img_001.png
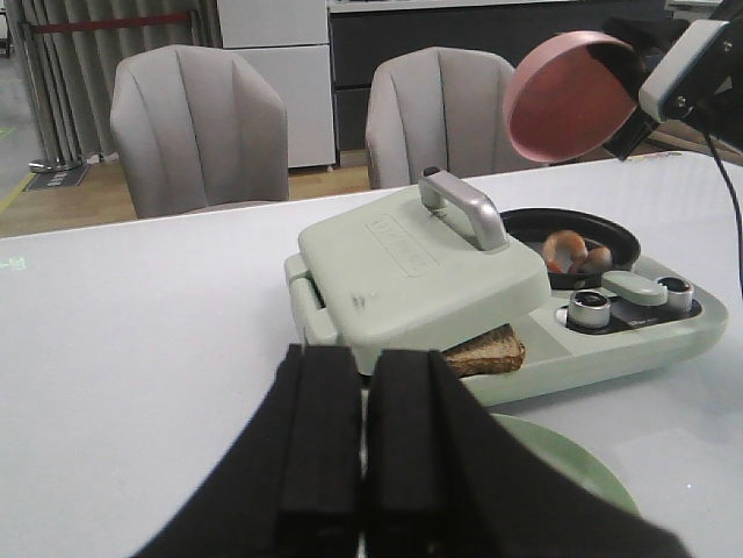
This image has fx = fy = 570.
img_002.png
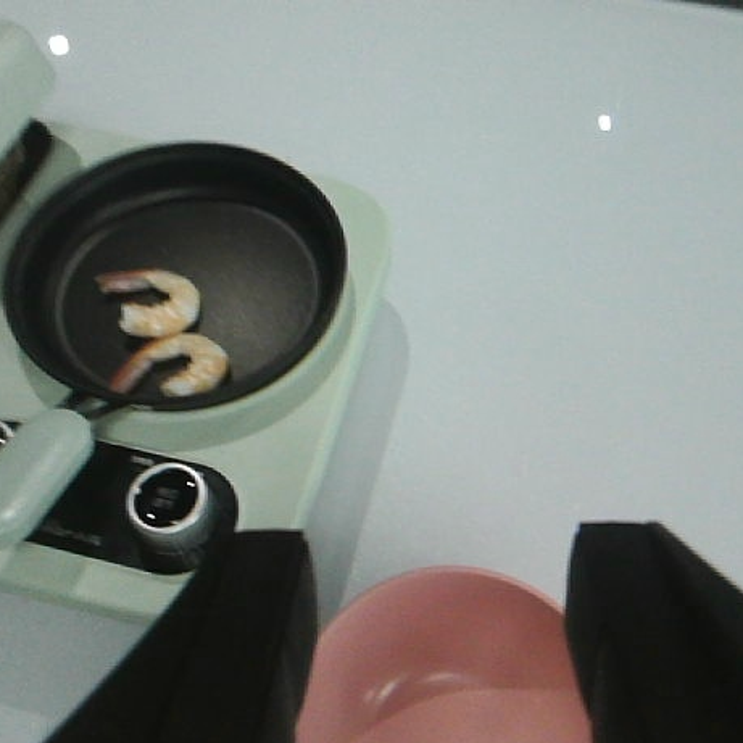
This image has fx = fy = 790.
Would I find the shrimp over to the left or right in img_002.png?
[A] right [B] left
B
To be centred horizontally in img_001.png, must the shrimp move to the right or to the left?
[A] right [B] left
B
